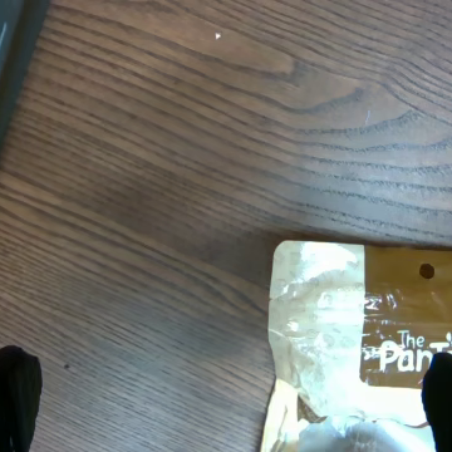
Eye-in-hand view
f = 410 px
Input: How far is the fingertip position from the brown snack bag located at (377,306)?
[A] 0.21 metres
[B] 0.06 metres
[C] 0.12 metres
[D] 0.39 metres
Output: [C] 0.12 metres
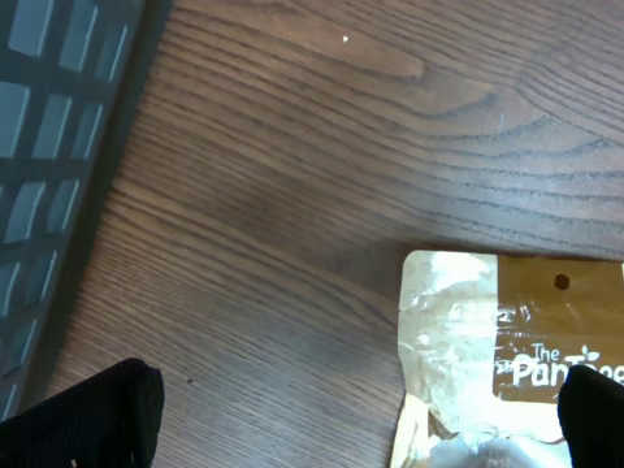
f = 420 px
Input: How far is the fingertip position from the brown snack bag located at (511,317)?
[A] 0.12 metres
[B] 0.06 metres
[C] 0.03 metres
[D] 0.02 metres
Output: [A] 0.12 metres
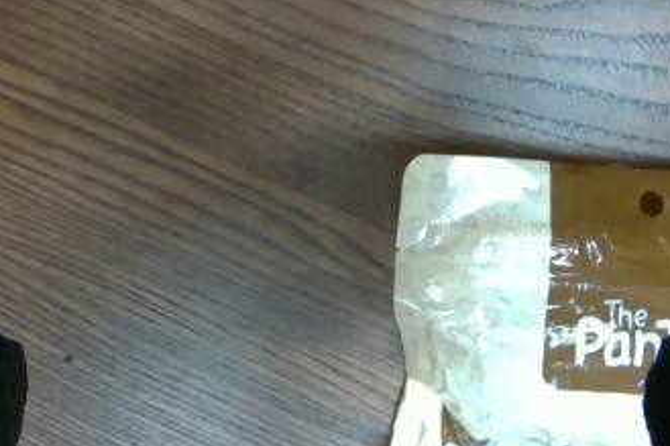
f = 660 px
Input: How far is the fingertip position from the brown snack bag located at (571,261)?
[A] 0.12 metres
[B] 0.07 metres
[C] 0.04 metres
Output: [A] 0.12 metres
